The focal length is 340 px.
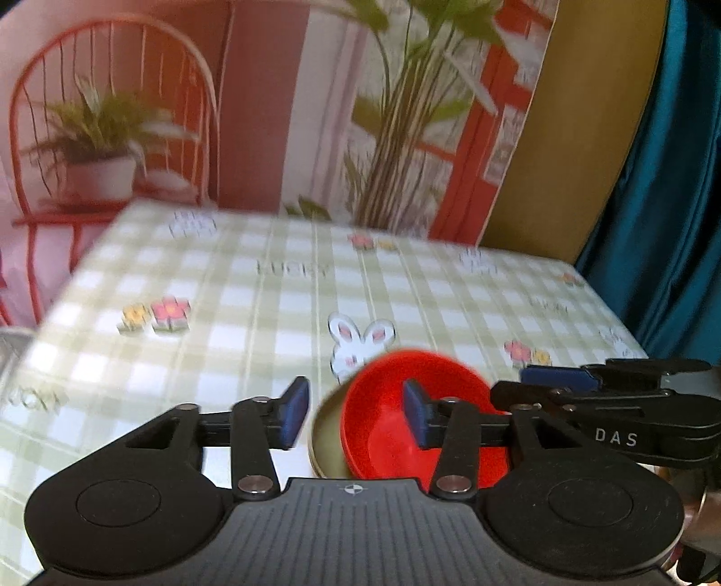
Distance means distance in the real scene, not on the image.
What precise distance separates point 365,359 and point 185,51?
485 millimetres

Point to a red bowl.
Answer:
(396, 419)

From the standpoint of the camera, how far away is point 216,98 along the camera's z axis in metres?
0.405

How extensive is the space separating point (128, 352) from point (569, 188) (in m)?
0.823

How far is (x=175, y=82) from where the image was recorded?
0.365 m

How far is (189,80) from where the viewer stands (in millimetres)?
370

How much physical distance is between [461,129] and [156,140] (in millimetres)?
507

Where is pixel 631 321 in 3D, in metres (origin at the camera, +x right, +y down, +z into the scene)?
(0.652, 0.041, 0.597)

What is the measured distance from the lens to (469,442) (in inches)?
2.96

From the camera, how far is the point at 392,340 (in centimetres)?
36.8

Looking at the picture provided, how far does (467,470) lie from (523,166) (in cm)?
69.2

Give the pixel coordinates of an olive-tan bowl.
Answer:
(326, 444)

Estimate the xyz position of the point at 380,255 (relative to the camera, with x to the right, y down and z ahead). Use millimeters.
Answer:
(38, -73, 502)

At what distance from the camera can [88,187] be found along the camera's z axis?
439 mm

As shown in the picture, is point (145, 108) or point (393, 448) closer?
point (393, 448)

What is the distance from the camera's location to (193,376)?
271 mm

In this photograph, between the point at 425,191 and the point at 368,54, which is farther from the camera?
the point at 425,191

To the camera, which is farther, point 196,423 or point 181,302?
point 181,302

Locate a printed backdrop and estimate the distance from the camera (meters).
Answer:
(270, 112), 0.446 meters

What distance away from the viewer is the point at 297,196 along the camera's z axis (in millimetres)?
570

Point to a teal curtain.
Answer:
(676,180)
